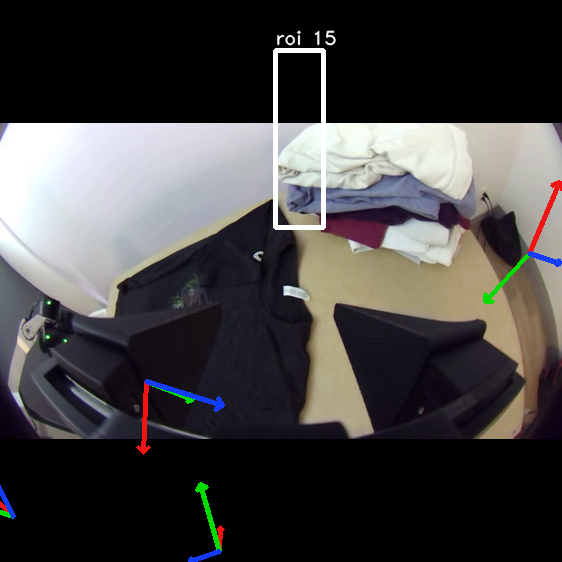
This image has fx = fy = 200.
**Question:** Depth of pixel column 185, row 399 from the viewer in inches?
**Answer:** ~2.4 inches

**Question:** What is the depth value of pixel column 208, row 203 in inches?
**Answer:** ~23.0 inches

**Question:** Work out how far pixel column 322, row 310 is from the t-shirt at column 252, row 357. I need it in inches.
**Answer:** ~5.8 inches

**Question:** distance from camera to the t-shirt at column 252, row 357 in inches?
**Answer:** ~12.4 inches

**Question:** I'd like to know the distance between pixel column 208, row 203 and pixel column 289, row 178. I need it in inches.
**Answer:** ~15.0 inches

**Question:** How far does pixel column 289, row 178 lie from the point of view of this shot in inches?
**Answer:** ~11.6 inches

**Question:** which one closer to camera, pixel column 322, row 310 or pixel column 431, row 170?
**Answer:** Pixel column 431, row 170

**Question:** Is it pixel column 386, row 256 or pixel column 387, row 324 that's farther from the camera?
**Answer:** Pixel column 386, row 256

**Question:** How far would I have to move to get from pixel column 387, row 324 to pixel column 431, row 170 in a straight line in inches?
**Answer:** ~8.5 inches

